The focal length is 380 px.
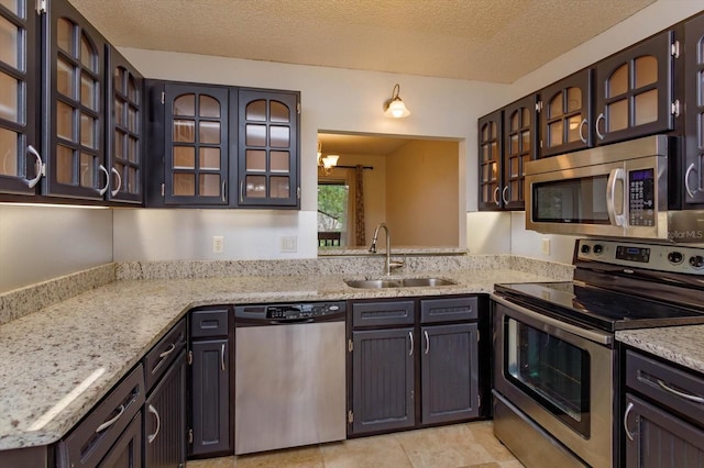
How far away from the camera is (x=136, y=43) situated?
2352mm

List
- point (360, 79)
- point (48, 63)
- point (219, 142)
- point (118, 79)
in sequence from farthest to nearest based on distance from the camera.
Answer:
point (360, 79), point (219, 142), point (118, 79), point (48, 63)

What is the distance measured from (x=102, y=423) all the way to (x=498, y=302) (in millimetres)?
1844

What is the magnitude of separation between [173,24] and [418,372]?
239cm

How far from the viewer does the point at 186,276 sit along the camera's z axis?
8.02 ft

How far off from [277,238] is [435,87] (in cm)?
163

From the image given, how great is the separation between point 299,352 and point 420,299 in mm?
718

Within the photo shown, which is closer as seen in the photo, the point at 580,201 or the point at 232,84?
the point at 580,201

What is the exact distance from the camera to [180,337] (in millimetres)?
1735

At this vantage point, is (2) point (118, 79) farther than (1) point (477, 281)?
No

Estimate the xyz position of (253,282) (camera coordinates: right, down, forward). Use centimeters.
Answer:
(-58, 29, 226)

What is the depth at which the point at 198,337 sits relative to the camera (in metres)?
1.89

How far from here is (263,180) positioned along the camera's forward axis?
2250 mm

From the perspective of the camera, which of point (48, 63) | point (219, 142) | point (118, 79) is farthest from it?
point (219, 142)

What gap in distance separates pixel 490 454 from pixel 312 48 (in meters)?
2.57

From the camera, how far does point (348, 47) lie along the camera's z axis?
239cm

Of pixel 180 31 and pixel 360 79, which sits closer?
pixel 180 31

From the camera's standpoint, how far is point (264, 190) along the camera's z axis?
2.25m

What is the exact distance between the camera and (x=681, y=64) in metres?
1.44

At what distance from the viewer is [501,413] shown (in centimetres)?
208

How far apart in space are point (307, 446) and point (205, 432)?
54 centimetres

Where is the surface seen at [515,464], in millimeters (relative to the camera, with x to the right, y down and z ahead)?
(831, 1172, 1937)

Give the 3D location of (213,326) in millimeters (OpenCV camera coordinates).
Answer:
(-691, 466, 1907)
